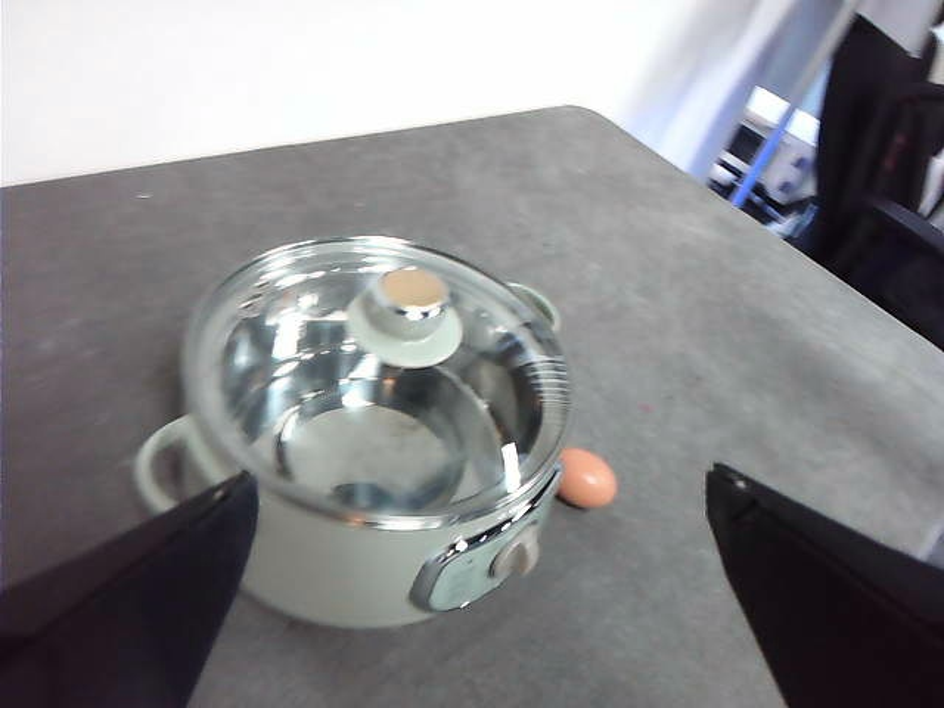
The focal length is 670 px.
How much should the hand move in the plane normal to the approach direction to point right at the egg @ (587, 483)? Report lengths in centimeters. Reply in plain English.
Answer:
To line the gripper up with the egg @ (587, 483) in its own frame, it should move 8.2 cm to the right and 20.5 cm down.
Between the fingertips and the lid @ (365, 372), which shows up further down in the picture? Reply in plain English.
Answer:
In the picture, the fingertips appear further down.
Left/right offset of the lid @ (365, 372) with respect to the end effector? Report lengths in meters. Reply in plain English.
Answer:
Measured sideways from the fingers, the position of the lid @ (365, 372) is 0.092 m to the left.
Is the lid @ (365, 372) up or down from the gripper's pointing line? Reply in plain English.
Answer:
In gripper coordinates, pointing straight at the lid @ (365, 372) requires the gripper to move down.
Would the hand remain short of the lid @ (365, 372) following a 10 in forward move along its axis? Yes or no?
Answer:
Yes
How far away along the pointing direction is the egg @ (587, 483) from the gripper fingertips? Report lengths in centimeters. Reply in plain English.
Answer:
The along-axis distance from the fingertips to the egg @ (587, 483) works out to 33.9 cm.
